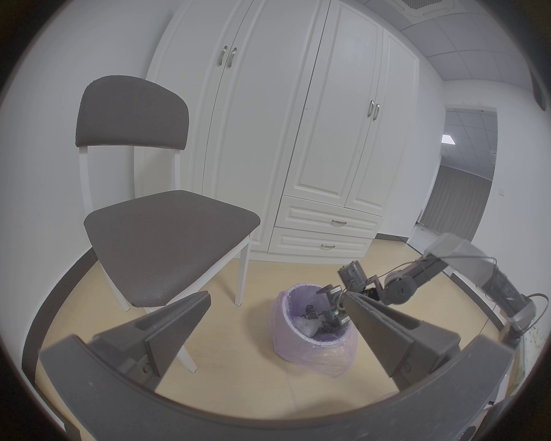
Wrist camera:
In the actual world, the surface at (244, 153) is how far from the surface at (327, 114)? [mm] Roughly is fine. Digits only.
Answer: 453
Estimate the camera's range to the surface at (250, 342). [mm] Roughly is fine. Digits only.
Answer: 461
Where along the depth axis is the surface at (138, 240), counting from the camera? [mm] Roughly is fine. Digits only.
Answer: 207
If I'm looking through this camera, how far away is the surface at (327, 114)? [mm] Roughly is fine. Digits only.
Answer: 616
Camera distance of the surface at (318, 257)? [mm] Roughly is fine. Digits only.
Answer: 1005
